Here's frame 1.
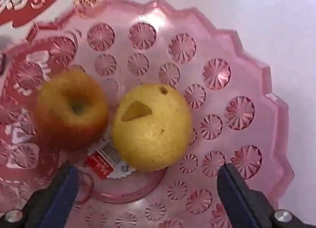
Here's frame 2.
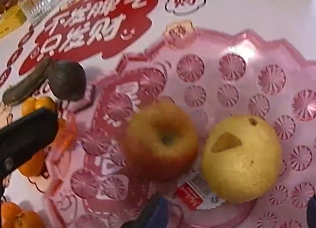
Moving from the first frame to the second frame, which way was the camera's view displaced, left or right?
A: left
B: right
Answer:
A: left
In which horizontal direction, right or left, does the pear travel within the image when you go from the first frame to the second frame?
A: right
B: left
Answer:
A: right
